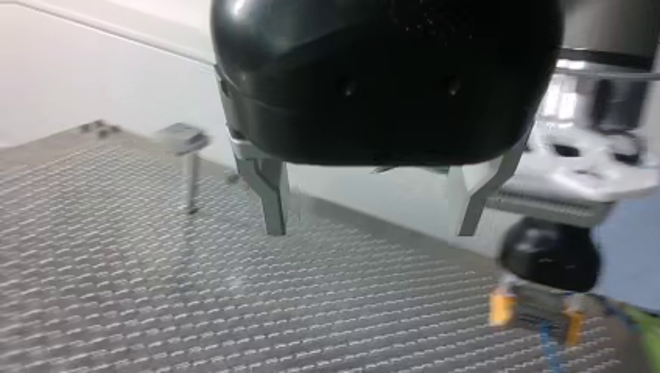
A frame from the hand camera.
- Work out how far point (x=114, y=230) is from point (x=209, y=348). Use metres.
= 0.196
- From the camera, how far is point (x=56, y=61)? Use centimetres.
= 90.1
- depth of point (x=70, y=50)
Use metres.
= 0.886
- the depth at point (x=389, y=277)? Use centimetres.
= 55.9
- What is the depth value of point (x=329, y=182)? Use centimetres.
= 98.7
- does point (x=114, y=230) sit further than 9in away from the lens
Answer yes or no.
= Yes.
